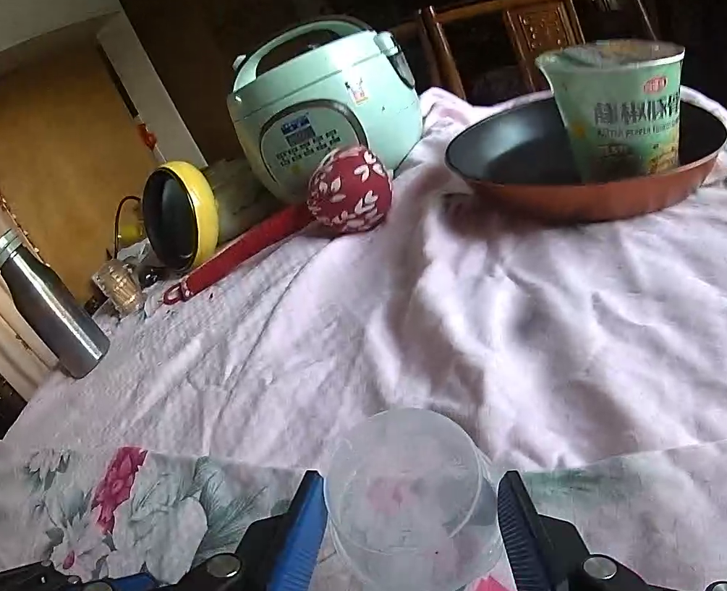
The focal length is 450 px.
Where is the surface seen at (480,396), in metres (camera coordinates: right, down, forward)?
(0.053, 0.046, 0.194)

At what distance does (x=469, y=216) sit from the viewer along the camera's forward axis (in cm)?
35.0

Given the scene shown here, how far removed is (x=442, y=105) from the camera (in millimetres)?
551

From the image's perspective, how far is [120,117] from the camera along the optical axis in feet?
7.18

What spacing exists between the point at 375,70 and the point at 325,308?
273mm

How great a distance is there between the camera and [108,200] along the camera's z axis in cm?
207.4

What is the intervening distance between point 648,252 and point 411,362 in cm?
16.3

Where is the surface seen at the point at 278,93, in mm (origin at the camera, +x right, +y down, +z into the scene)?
(-91, -211, 424)

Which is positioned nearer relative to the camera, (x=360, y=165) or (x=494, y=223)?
(x=494, y=223)

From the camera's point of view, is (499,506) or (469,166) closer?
(499,506)

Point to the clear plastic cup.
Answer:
[412,500]

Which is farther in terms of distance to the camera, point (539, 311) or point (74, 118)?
point (74, 118)

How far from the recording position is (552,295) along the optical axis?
0.784 feet

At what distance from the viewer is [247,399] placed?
0.883 feet

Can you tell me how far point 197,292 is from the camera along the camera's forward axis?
0.48 m

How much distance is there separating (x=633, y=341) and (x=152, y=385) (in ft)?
1.18

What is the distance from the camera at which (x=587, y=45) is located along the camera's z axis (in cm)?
27.0

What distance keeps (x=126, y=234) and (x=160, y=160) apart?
2153mm
